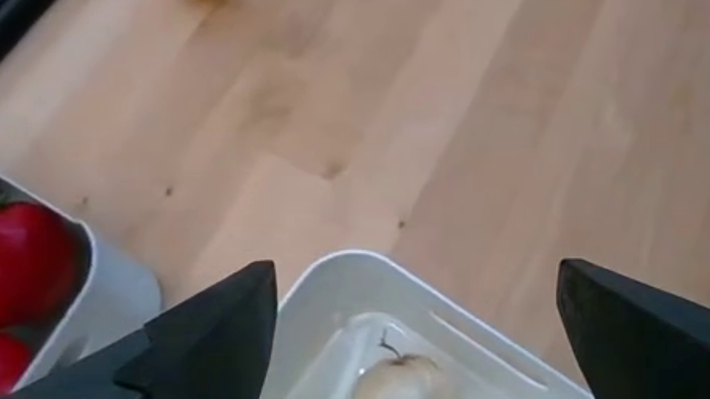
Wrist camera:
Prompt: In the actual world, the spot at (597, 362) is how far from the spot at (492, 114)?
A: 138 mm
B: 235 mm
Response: B

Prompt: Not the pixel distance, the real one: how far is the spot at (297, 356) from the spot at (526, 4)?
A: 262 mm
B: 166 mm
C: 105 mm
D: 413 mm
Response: A

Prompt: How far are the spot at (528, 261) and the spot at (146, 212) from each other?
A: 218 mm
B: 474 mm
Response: A

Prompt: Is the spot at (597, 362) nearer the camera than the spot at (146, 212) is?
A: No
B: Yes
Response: B

